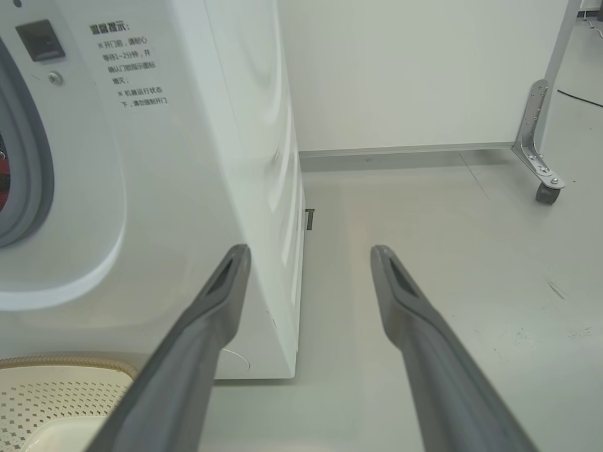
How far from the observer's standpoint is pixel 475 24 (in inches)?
25.91

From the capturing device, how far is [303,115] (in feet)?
2.613

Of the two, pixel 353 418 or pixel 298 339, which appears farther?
pixel 298 339

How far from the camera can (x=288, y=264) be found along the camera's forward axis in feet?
1.515

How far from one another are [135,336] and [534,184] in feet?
2.990

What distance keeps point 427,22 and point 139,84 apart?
686mm

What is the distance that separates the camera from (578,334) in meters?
0.450

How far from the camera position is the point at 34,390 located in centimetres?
38.4

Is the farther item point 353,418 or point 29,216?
point 353,418

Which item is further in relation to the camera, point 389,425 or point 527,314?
point 527,314

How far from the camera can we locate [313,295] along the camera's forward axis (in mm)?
574

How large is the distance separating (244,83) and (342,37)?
19.78 inches

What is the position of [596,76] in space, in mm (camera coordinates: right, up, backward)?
(1274, 647, -1329)

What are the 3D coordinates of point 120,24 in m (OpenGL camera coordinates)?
(-0.097, 0.108, -0.168)

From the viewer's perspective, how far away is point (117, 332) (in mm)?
350

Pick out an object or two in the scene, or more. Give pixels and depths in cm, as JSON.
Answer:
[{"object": "castor", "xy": [546, 188], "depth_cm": 68.8}, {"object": "white washing machine", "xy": [173, 188], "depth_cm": 22.9}]

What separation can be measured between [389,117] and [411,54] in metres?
0.137

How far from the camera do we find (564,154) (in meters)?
0.860
